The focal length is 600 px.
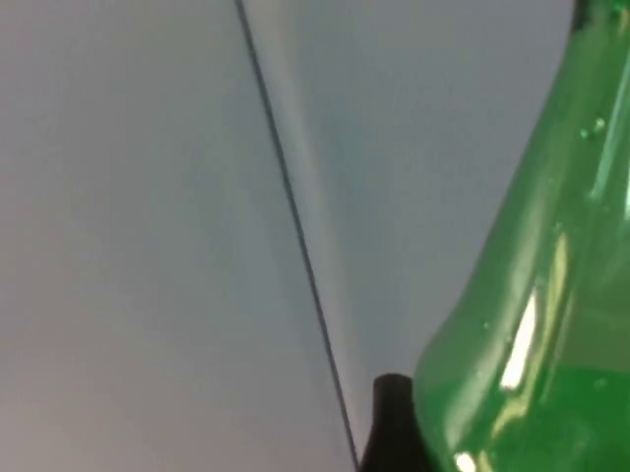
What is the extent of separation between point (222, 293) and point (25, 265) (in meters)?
0.138

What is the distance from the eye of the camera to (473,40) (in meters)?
0.222

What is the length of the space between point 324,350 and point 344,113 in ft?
0.423

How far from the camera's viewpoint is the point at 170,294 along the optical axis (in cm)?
33.8

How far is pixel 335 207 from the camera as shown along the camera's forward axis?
274 mm

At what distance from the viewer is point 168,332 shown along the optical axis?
1.160 ft

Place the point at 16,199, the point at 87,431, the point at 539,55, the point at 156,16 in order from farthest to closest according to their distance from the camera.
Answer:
the point at 87,431 > the point at 16,199 > the point at 156,16 > the point at 539,55

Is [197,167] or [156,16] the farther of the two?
[197,167]

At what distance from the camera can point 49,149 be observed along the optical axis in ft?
1.079

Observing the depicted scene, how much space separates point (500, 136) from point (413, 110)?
35 millimetres

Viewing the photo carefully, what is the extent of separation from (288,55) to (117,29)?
3.24 inches

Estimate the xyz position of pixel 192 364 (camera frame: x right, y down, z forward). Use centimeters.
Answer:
(-7.3, 6.7, 36.0)

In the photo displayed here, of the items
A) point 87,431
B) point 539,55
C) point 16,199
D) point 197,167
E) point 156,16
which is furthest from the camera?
point 87,431

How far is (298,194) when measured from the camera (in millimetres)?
277

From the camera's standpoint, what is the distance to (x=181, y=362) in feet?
1.190

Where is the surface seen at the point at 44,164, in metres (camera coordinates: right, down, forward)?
(-0.148, -0.049, 0.333)

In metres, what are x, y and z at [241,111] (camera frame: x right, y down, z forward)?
(-0.032, -0.063, 0.268)

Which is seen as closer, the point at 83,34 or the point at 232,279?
the point at 83,34

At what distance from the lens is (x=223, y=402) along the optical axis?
368 millimetres

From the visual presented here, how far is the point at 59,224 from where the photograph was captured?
349 mm

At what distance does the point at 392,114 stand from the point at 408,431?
17.8cm

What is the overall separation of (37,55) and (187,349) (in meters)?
0.175

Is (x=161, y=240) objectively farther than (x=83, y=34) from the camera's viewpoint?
Yes
